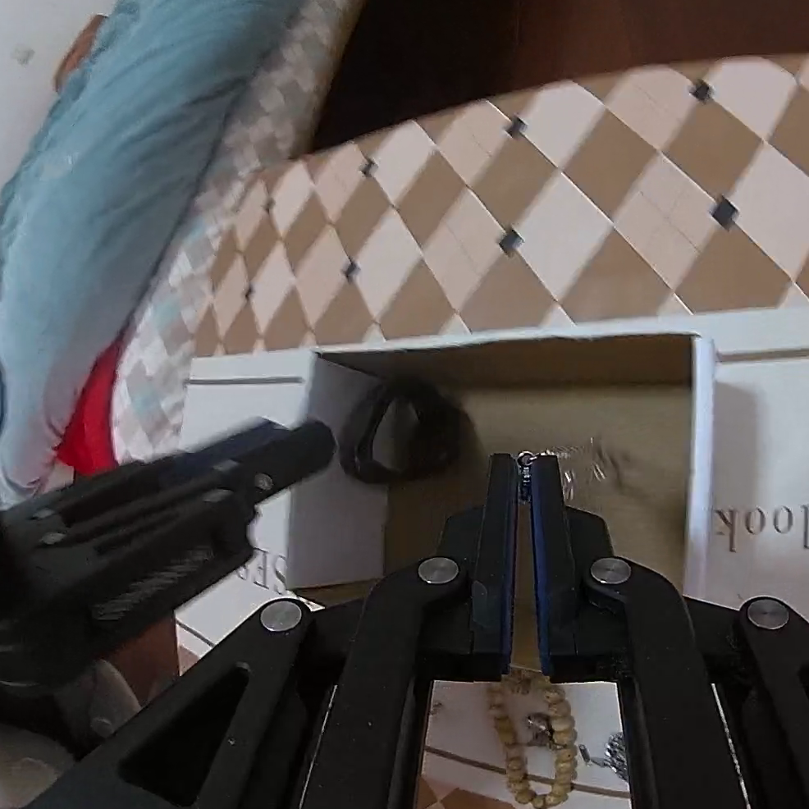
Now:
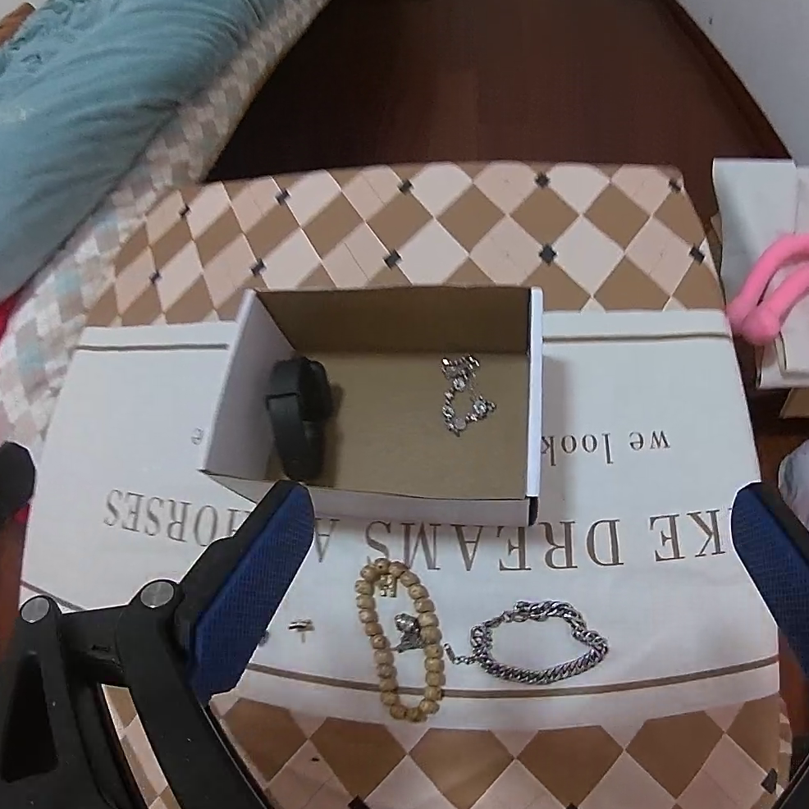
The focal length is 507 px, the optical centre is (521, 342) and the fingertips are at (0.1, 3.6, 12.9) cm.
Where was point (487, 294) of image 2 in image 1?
[633, 343]
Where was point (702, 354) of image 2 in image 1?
out of view
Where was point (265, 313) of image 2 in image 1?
[345, 370]
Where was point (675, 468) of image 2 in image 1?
out of view
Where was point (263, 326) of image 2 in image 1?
[345, 382]
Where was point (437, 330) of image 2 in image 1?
[569, 372]
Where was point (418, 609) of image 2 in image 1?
[551, 712]
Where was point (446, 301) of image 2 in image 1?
[580, 350]
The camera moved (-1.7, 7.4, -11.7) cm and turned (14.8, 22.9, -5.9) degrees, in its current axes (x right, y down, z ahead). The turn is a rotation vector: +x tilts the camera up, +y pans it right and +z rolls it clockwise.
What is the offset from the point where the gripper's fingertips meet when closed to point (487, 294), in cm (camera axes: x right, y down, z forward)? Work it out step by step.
In image 1: (633, 343)
Lens distortion: small
Corrected for the turn = (633, 343) rotated by (-14.8, -22.9, 5.9) degrees = (419, 479)
Parallax in y = 479 − 294 = 185 px
Pixels from centre = 479 − 342 = 137 px
Depth = (focal length × move down − pixels from centre × move ahead) / parallax = (507 × 7.4 − 137 × (-11.7)) / 185 = (3751.8 − (-1602.9)) / 185 = 5354.7 / 185 = 28.9 cm
Right of the camera = (x − centre x) × depth / focal length = (487 − 521) × 28.9 / 507 = -1.9 cm
Down from the camera = (y − centre y) × depth / focal length = (294 − 342) × 28.9 / 507 = -2.7 cm
From the fingertips = (right, down, depth) − fingertips = (-1.9, -2.7, 28.9) − (0.1, 3.6, 12.9) = (-2.0, -6.3, 16.0) cm
Between the fingers? no
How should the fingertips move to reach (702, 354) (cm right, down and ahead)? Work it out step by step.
In image 1: out of view, so can't triangulate
Estimated depth ≈ 34.2 cm
Right of the camera ≈ 12.8 cm
Down from the camera ≈ 0.8 cm
From the fingertips = (right, down, depth) − fingertips = (12.8, 0.8, 34.2) − (0.1, 3.6, 12.9) = (12.7, -2.8, 21.3) cm
Between the fingers? no
